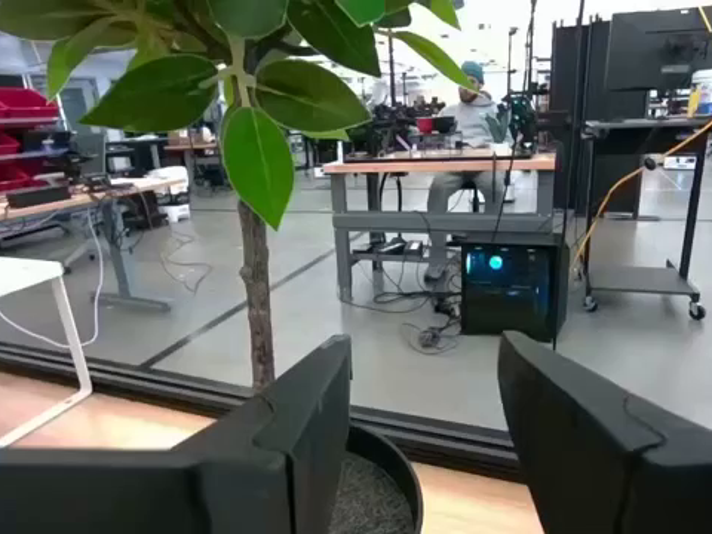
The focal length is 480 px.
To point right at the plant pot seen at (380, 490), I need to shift 0.8 cm left and 12.5 cm down.
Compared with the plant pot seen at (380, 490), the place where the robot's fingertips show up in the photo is higher.
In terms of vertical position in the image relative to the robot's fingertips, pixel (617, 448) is further down.
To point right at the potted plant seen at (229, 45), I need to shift 5.2 cm left and 6.8 cm up.
